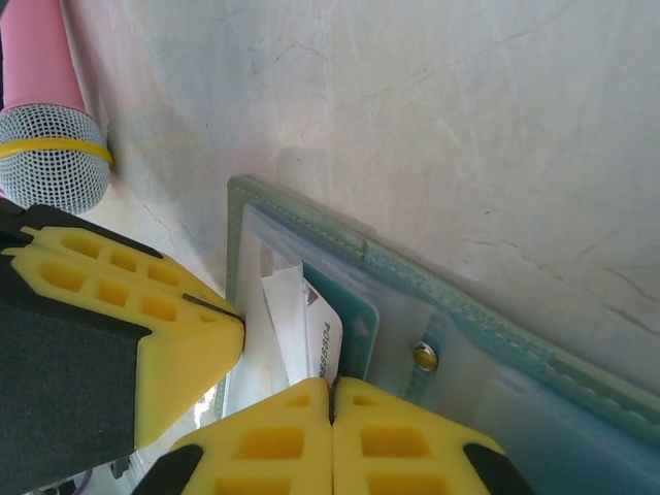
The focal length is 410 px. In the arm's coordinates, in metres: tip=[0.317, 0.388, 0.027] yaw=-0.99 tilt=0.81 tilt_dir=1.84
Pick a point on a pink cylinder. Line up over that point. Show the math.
Pink cylinder: pixel (37, 66)
Going straight down, the gripper lands at: (364, 381)
Gap right in the image ≈ -0.193 m
Gap up in the image ≈ 0.101 m
Image right, in the arm's axes = (cos(yaw), sin(yaw)) = (cos(-0.99), sin(-0.99)) = (0.549, -0.836)
Image up, in the arm's axes = (-sin(yaw), cos(yaw)) = (0.836, 0.549)
Move = gap right × image right + gap up × image up = -0.193 × (0.549, -0.836) + 0.101 × (0.836, 0.549) = (-0.022, 0.217) m
Goal = tip + move = (0.317, 0.388) + (-0.022, 0.217) = (0.295, 0.605) m
Length of the move = √((-0.022)² + 0.217²) = 0.218 m
Lined up before moving (within 0.02 m)? 0.218 ≥ 0.02, so no
